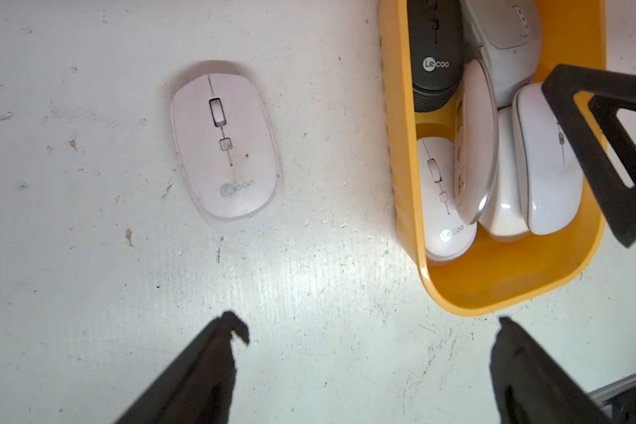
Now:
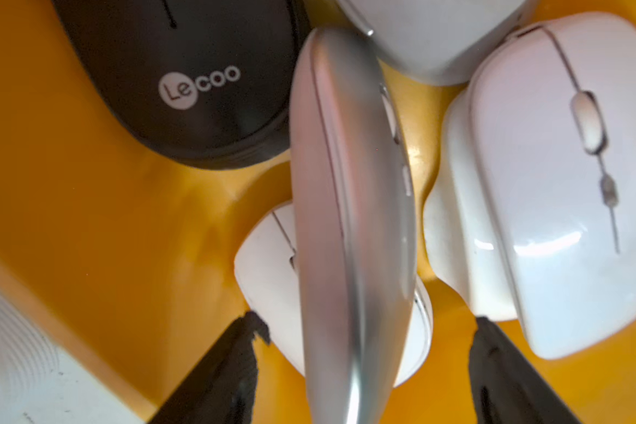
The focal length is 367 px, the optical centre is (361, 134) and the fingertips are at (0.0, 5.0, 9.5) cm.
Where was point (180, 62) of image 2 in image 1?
[433, 54]
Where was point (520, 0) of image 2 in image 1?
[530, 73]
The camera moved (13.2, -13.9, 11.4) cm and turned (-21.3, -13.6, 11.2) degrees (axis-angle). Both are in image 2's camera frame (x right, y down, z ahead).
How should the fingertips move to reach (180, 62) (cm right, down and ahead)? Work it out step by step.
Same point in image 1: (433, 54)
Lens distortion: small
With the camera's turn undone = (433, 54) rotated by (21.3, 13.6, -11.2) degrees = (516, -152)
Disparity in x = 516 - 180 = 336 px
Pixels from centre = 516 - 361 = 155 px
Depth = (focal length * move right - pixels from centre * move ahead) / disparity = (367 * 13.2 - 155 * 11.4) / 336 = (4844.4 - 1767) / 336 = 3077.4 / 336 = 9.2 cm
Right of the camera = (x - centre x) * depth / focal length = (180 - 361) * 9.2 / 367 = -4.5 cm
Down from the camera = (y - centre y) * depth / focal length = (62 - 134) * 9.2 / 367 = -1.8 cm
From the fingertips = (right, down, depth) - fingertips = (-4.5, -1.8, 9.2) - (0.0, 5.0, 9.5) = (-4.5, -6.8, -0.3) cm
Would closing now pinch that exact spot? no
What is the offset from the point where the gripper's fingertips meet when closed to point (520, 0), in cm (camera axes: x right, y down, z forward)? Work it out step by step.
Same point in image 1: (530, 73)
Lens distortion: small
With the camera's turn undone = (530, 73) rotated by (21.3, 13.6, -11.2) degrees = (660, -168)
Disparity in y = -168 - 0 = -168 px
Pixels from centre = -168 - 134 = -302 px
Depth = (focal length * move down - pixels from centre * move ahead) / disparity = (367 * (-13.9) - (-302) * 11.4) / (-168) = (-5101.3 - (-3442.8)) / (-168) = -1658.5 / (-168) = 9.9 cm
Right of the camera ~ 4.3 cm
Down from the camera ~ -3.4 cm
From the fingertips = (right, down, depth) - fingertips = (4.3, -3.4, 9.9) - (0.0, 5.0, 9.5) = (4.3, -8.4, 0.4) cm
Would closing now pinch that exact spot? no
